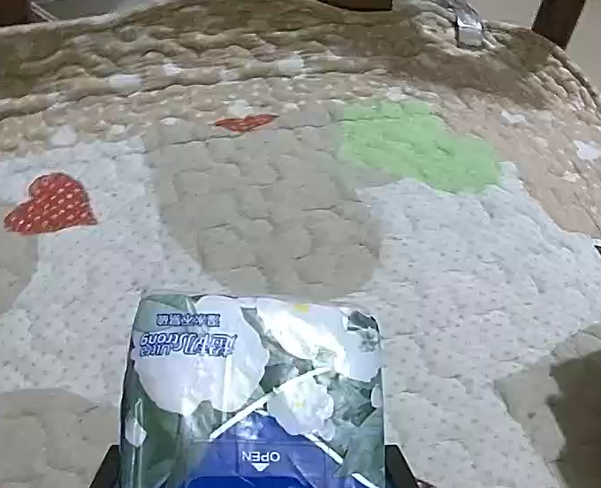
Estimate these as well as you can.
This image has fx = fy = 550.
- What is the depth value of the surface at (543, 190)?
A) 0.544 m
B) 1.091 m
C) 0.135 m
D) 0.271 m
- D
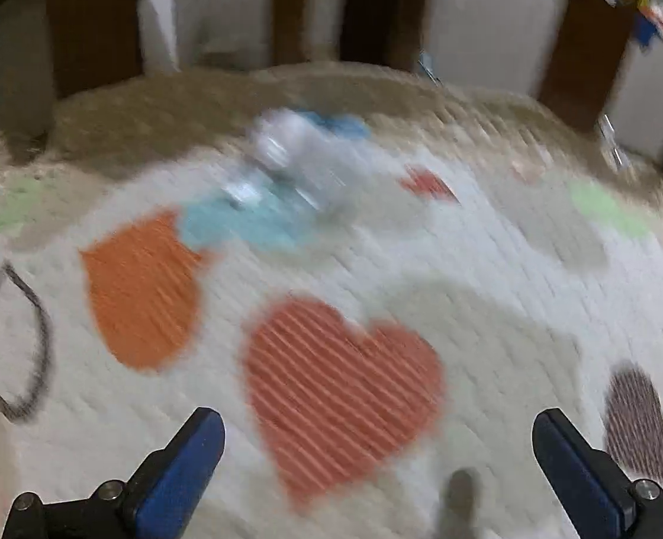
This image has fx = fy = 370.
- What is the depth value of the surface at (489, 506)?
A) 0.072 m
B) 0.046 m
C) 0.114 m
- C
